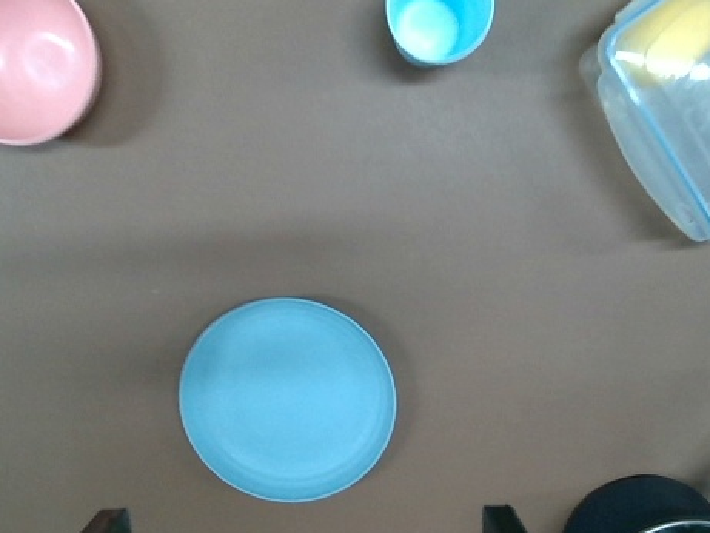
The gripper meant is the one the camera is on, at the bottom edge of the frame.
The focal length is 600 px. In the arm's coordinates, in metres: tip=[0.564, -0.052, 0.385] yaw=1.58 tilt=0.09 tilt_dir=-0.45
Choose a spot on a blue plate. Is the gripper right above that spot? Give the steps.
Blue plate: pixel (290, 401)
Spot straight below the gripper: (350, 278)
Gap right in the image ≈ -0.058 m
Gap up in the image ≈ -0.117 m
Image right, in the arm's axes = (cos(yaw), sin(yaw)) = (cos(1.58), sin(1.58)) = (-0.009, 1.000)
Image up, in the arm's axes = (-sin(yaw), cos(yaw)) = (-1.000, -0.009)
Move = gap right × image right + gap up × image up = -0.058 × (-0.009, 1.000) + (-0.117) × (-1.000, -0.009) = (0.118, -0.057) m
Target = tip + move = (0.564, -0.052) + (0.118, -0.057) = (0.682, -0.109) m
Length of the move = √(0.118² + (-0.057)²) = 0.131 m
Lined up (within 0.02 m)? 0.131 ≥ 0.02, so no
